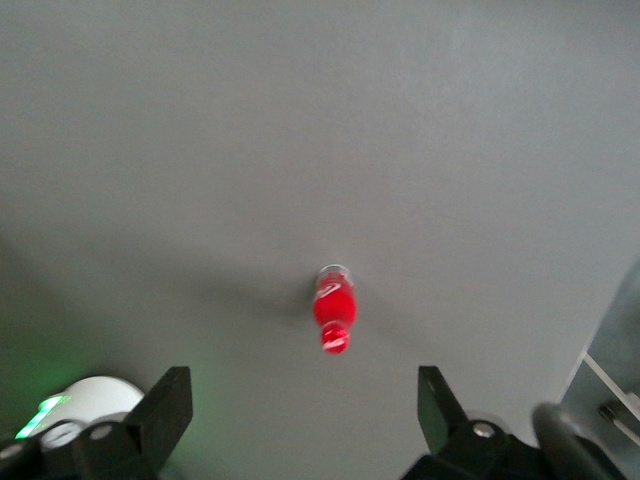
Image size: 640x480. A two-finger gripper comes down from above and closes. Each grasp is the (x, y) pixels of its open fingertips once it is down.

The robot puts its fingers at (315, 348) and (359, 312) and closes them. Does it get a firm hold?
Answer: Yes

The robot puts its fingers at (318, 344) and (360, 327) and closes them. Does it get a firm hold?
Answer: Yes

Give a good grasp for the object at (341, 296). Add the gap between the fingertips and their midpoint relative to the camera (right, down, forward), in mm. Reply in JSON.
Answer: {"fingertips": [[309, 309], [355, 348]], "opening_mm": 71, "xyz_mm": [9, 101, 439]}

